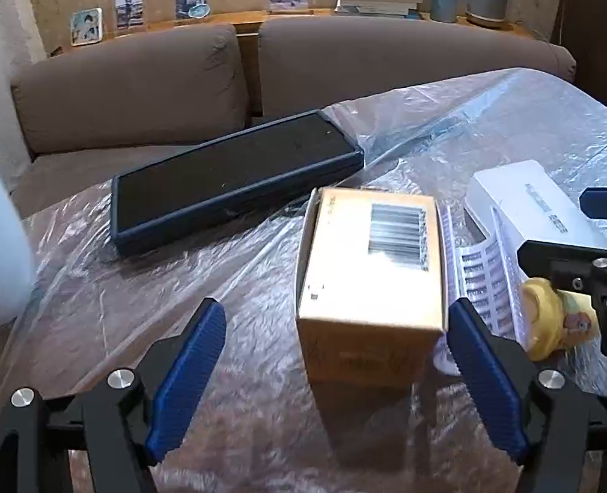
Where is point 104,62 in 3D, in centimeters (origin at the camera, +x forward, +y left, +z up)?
(91.2, 62.6, 54.1)

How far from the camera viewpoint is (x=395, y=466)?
12.2 cm

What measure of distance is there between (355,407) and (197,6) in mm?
1225

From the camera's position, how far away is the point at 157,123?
101.9cm

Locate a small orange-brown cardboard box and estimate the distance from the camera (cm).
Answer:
[369,279], 11.1 cm

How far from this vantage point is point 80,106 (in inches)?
39.45

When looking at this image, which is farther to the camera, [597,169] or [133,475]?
[597,169]

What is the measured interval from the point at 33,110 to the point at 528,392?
1.504 m

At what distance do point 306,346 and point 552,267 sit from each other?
0.324 feet

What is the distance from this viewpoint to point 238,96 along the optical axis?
1.003m

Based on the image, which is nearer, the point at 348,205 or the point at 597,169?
the point at 348,205

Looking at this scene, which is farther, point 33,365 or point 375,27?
point 375,27

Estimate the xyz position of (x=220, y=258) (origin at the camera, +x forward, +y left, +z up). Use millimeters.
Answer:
(189, 43, -7)

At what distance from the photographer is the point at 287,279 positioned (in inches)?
7.05

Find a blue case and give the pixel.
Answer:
(229, 178)

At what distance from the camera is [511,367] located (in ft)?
0.242

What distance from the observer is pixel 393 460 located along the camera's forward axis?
123 millimetres

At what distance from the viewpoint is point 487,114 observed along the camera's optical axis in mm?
263

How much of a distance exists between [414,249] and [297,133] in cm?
13.9
